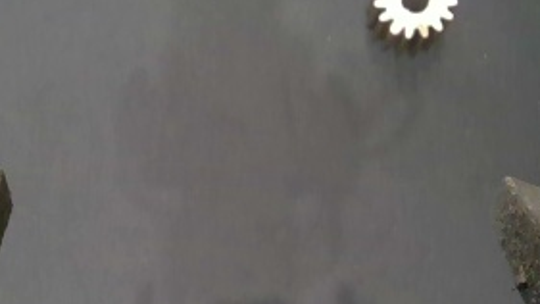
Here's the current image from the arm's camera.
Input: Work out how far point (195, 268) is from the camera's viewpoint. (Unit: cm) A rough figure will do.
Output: About 34 centimetres.
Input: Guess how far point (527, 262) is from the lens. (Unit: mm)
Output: Somewhere near 117 millimetres.
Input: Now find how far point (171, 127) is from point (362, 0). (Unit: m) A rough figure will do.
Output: About 0.13 metres, straight-line.
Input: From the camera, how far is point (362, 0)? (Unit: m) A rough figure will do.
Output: That's 0.37 metres.
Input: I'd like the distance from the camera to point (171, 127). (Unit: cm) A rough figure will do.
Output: Roughly 35 centimetres from the viewpoint.
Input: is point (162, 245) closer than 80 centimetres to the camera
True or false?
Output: true
